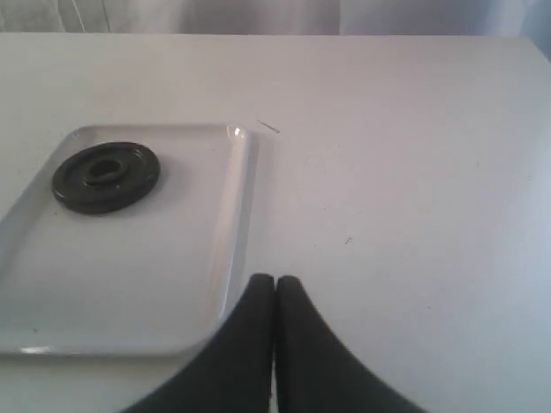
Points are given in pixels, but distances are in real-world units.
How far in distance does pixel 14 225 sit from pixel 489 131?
42.5 centimetres

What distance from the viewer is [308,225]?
0.333 m

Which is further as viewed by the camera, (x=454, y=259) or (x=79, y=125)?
(x=79, y=125)

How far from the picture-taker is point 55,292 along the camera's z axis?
301 mm

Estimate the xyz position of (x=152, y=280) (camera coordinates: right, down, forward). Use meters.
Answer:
(-0.085, 0.050, 0.303)

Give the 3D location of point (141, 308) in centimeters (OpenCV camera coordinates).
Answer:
(-8.6, 6.6, 28.6)

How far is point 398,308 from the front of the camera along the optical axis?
0.897ft

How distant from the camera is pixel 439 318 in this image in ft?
0.876

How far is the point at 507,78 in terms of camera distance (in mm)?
489

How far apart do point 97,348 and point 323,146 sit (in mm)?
253

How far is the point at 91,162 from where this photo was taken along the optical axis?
39.1 centimetres

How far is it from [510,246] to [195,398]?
0.972 feet

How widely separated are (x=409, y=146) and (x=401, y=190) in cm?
6.6

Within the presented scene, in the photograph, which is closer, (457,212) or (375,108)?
(457,212)

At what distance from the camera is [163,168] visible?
40.1 centimetres

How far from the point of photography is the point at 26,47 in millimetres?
656
